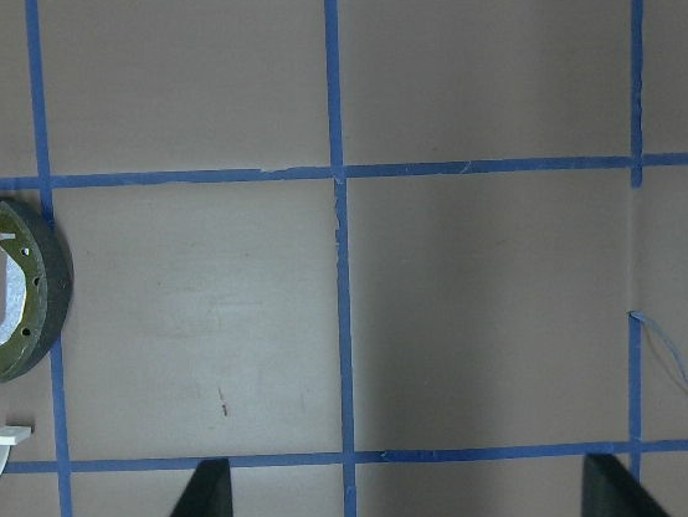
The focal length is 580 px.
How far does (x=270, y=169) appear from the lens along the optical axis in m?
0.472

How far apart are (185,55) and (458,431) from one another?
0.382 metres

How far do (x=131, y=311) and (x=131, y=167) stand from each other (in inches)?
4.67

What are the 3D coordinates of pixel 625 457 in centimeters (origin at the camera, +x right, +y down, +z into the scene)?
(23.9, 16.9, 48.1)

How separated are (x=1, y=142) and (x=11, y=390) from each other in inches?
8.13

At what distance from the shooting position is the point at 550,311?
1.556 ft

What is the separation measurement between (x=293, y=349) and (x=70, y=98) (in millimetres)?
273

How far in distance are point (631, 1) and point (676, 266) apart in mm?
217

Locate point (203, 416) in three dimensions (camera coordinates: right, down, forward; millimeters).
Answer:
(-119, 134, 488)

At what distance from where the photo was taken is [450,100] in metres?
0.464

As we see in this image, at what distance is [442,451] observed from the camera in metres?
0.484

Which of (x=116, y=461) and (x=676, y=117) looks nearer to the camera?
(x=676, y=117)

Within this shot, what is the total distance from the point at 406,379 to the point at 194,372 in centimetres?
17.8

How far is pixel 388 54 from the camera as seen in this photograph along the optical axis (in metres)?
0.463

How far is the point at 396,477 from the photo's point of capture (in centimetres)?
48.7

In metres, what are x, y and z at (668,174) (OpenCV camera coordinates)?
(0.265, -0.069, 0.464)

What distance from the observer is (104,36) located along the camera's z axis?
46.7 centimetres

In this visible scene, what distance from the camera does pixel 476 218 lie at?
471 mm

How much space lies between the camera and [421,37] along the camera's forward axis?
461mm

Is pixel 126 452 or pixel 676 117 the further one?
pixel 126 452
